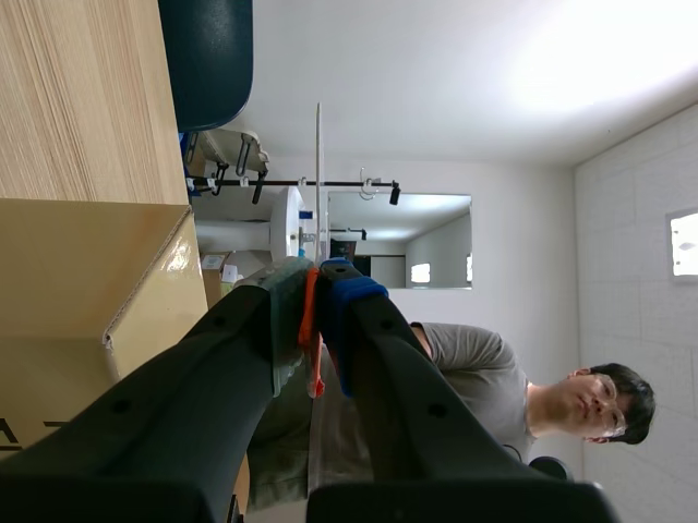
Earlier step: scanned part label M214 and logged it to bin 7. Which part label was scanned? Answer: Part label M214
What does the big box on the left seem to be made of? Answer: It seems to be made of cardboard.
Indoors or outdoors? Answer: Indoors
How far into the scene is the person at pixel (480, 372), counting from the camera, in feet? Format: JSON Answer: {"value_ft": 3.1}
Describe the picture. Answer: A sideways view from a gripper camera shows dark gripper fingers in a white-walled room, with a person in glasses and a grey shirt, a cardboard box, a mirror and a sink.
